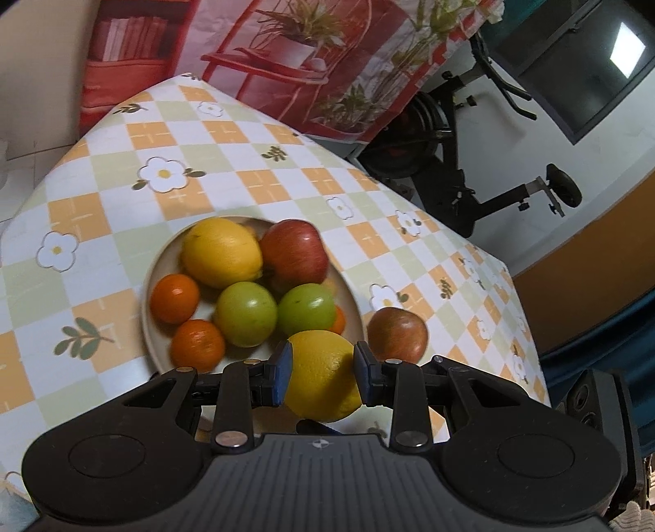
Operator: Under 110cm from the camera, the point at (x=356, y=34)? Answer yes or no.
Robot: Yes
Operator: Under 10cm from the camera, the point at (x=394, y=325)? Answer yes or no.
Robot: No
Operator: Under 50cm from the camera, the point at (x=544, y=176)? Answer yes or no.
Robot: No
